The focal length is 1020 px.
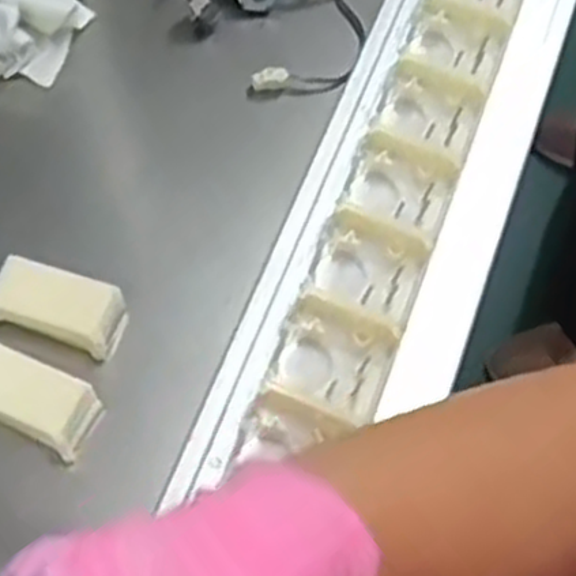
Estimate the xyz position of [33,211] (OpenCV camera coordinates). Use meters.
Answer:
(-0.208, -0.062, 0.827)

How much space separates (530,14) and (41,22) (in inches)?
31.74

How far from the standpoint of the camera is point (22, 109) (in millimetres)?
798

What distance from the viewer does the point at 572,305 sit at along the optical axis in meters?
1.610

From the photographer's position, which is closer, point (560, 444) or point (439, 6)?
point (560, 444)

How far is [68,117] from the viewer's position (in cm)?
81.0

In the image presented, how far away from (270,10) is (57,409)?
0.343 metres

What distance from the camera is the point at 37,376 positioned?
1.901 ft

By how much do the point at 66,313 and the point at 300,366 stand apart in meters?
0.179

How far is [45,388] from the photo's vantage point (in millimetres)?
578

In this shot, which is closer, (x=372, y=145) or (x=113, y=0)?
(x=372, y=145)

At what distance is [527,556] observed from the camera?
350 mm

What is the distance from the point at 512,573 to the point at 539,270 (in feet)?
4.341

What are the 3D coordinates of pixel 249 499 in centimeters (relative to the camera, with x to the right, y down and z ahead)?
(-1.2, 6.4, 31.2)

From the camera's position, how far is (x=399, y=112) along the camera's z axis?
549mm

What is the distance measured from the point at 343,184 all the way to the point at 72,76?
376 mm

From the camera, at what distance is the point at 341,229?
50.6 centimetres

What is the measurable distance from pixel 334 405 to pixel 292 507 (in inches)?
5.90

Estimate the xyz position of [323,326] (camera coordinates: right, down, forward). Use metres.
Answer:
(0.017, 0.018, 0.481)

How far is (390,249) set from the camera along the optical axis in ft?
1.634

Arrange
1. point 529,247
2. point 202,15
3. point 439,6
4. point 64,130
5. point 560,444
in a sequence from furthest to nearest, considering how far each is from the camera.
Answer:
point 529,247
point 64,130
point 202,15
point 439,6
point 560,444

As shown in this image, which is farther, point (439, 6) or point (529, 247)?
point (529, 247)

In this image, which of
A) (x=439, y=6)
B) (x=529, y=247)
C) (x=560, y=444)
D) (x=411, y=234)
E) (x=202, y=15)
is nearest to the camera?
(x=560, y=444)
